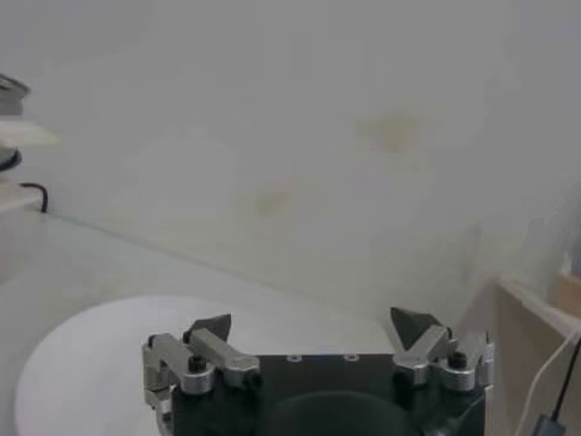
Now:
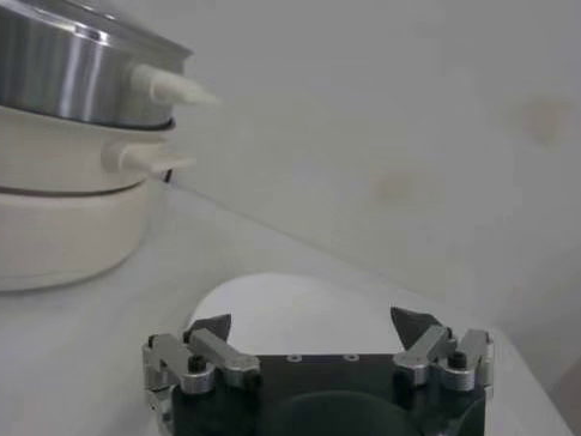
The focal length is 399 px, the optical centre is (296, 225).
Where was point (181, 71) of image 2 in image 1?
[18, 112]
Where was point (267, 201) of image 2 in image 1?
[152, 222]
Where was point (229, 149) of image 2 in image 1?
[107, 173]
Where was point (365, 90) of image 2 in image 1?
[234, 112]
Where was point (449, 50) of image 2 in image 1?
[305, 75]
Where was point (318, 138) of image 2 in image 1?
[194, 159]
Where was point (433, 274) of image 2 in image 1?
[315, 278]
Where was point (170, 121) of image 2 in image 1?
[13, 159]
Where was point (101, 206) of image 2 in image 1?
out of view
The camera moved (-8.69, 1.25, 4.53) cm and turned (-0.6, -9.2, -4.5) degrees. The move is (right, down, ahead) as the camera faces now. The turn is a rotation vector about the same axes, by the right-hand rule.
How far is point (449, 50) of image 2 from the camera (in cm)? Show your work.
In image 1: (305, 75)
Lens distortion: small
Without the rotation = (305, 75) rotated by (0.6, 9.2, 4.5) degrees = (382, 71)
Disparity in x = 382 - 449 = -67 px
Pixels from centre = 382 - 296 = 86 px
Depth = (focal length * move right - pixels from centre * move ahead) / disparity = (399 * (-8.69) - 86 * 4.53) / (-67) = (-3467.31 - 389.58) / (-67) = -3856.89 / (-67) = 57.6 cm
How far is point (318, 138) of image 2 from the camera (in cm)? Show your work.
In image 1: (194, 159)
Lens distortion: small
Without the rotation = (194, 159) rotated by (0.6, 9.2, 4.5) degrees = (265, 151)
Disparity in x = 265 - 318 = -53 px
Pixels from centre = 265 - 296 = -31 px
Depth = (focal length * move right - pixels from centre * move ahead) / disparity = (399 * (-8.69) - (-31) * 4.53) / (-53) = (-3467.31 - (-140.43)) / (-53) = -3326.88 / (-53) = 62.8 cm
